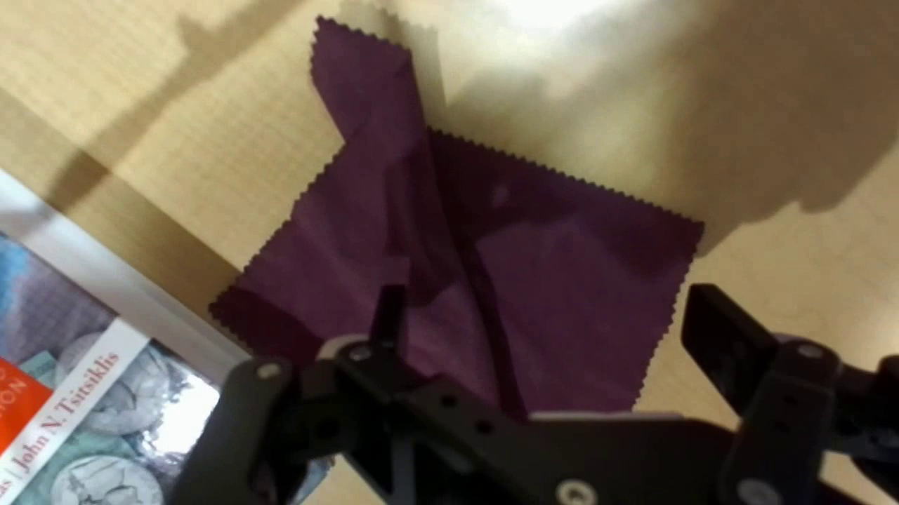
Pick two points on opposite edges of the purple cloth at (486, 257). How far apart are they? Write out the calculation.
Real span ~ 14.2 cm
Endpoints: (307, 190), (668, 326)
Span in pixels = sqrt((668 - 307)**2 + (326 - 190)**2) = 386 px
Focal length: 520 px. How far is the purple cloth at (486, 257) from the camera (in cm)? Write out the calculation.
Depth = focal length * real span / span in pixels = 520 * 14.2 / 386 = 19.1 cm
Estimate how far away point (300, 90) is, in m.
0.168
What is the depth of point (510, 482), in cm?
7.1
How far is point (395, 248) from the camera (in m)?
0.177
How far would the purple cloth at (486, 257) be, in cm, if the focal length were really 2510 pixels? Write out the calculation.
Depth = focal length * real span / span in pixels = 2510 * 14.2 / 386 = 92.3 cm
